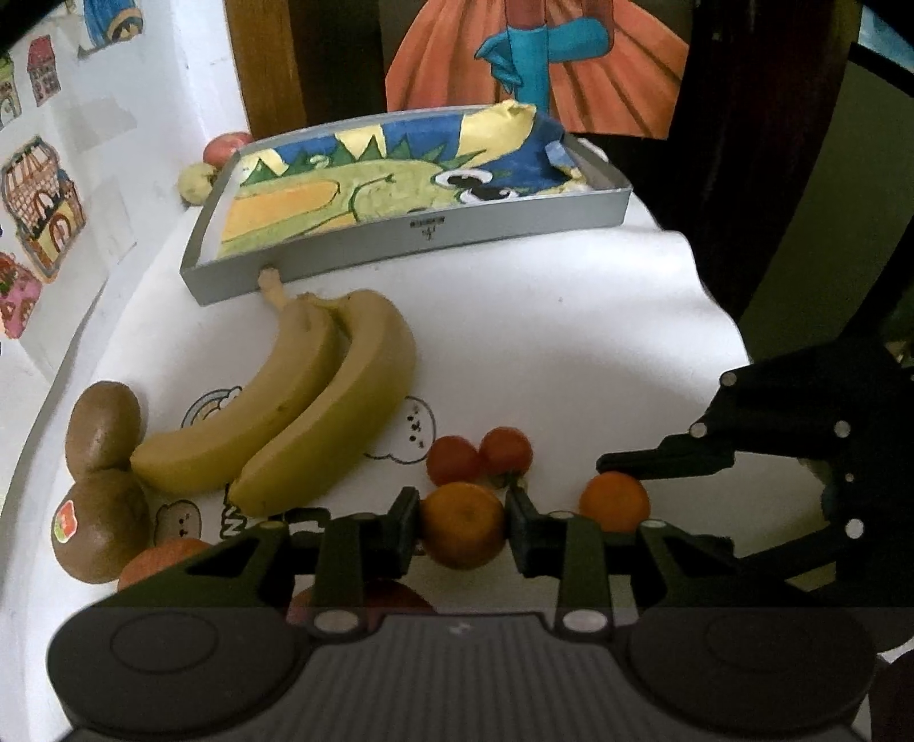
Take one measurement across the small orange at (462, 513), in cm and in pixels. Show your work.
Actual span ≈ 3.2 cm
Endpoints: (462, 482), (462, 569)
Span in the image = 569 - 482 = 87 px
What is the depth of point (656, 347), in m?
0.248
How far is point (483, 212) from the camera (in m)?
0.277
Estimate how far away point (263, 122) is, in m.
0.421
